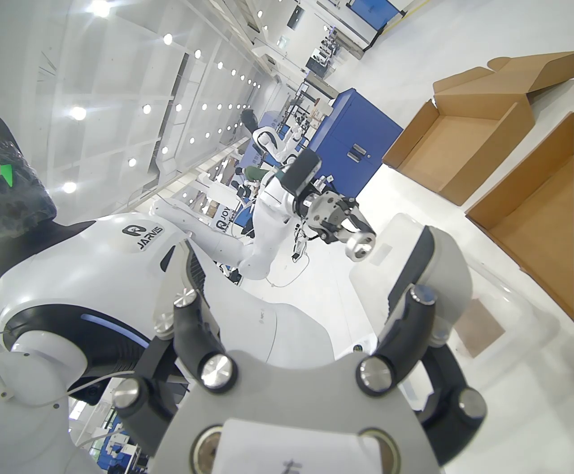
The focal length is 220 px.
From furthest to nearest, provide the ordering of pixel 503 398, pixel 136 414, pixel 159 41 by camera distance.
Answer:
pixel 159 41 → pixel 503 398 → pixel 136 414

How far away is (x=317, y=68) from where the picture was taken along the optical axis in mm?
5056

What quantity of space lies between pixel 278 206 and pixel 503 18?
2.723 meters

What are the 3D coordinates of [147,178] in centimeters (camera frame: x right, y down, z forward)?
(-315.9, -97.4, 443.8)

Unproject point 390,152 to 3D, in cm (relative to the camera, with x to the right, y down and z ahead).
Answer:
(30.7, -22.9, 69.1)

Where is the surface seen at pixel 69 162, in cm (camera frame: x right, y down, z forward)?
(-314.3, -84.9, 270.9)

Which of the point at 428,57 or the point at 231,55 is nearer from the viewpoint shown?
the point at 428,57

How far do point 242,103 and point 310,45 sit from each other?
209.3 centimetres

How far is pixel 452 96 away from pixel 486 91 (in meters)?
0.104

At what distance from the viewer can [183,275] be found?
0.295 ft

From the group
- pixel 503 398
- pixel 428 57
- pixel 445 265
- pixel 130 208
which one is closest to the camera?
pixel 445 265

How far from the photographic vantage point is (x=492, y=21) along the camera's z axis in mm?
1732

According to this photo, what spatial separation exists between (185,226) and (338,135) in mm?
1149

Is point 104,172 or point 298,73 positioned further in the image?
point 298,73

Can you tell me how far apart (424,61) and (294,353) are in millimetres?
3343

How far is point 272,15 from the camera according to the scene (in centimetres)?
473.8

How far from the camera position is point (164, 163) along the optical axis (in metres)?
4.645

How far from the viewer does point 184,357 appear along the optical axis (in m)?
0.066

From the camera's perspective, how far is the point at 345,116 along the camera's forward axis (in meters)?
1.329

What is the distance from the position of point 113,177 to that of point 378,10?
5896 millimetres

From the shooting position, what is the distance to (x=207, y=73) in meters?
4.426

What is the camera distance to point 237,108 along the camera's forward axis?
5.450 metres
